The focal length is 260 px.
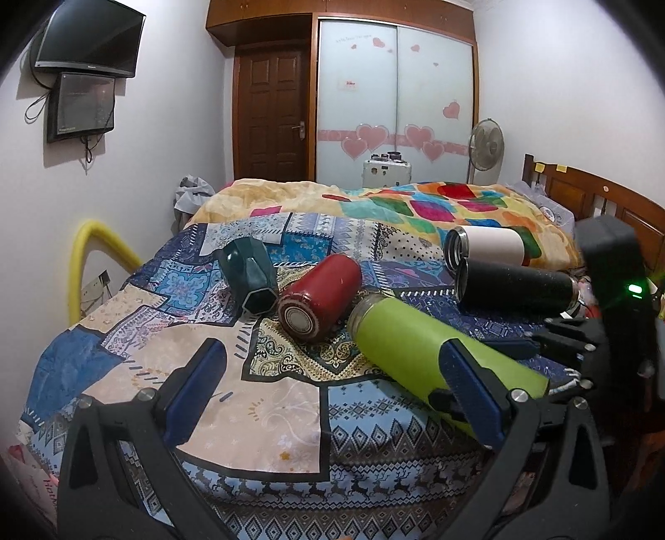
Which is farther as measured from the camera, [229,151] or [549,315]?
[229,151]

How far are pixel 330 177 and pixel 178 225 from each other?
132.5 centimetres

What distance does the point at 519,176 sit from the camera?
1.45m

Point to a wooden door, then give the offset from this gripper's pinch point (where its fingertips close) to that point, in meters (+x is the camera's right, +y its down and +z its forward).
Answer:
(272, 112), offset (-0.651, -1.710, 2.210)

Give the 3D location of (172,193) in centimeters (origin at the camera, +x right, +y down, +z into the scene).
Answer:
(-115.7, -53.8, 152.5)

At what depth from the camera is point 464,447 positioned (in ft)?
0.45

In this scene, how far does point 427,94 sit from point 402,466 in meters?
2.46

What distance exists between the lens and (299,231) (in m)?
0.60

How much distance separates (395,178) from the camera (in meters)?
1.77

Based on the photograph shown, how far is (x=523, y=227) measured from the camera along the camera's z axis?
79.1 cm

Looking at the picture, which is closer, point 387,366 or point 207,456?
point 207,456

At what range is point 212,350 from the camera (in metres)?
0.10

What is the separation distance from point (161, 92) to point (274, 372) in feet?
6.24

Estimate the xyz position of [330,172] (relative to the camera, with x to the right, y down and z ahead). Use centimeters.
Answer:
(-2.6, -83.3, 211.9)

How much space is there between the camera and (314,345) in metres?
0.25

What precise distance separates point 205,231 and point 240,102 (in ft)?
7.96

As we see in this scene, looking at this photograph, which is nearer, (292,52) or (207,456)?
(207,456)

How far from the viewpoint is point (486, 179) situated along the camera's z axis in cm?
188.9
